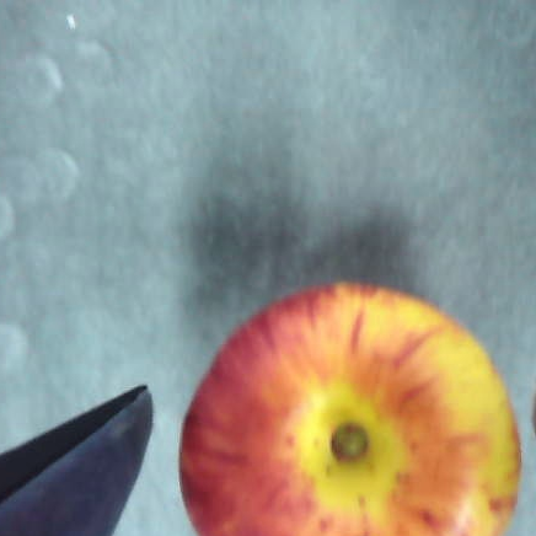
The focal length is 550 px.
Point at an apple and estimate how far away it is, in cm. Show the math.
Position in the image: (349, 437)
Edge pixels: (182, 436), (516, 436)
Size in pixels = 516 - 182 = 334 px
Physical size ≈ 6.8 cm
Depth = focal length * physical size / size in pixels = 550 * 6.8 / 334 = 11.2 cm
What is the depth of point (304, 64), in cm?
17.0
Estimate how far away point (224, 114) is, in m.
0.171
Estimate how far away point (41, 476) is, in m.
0.087
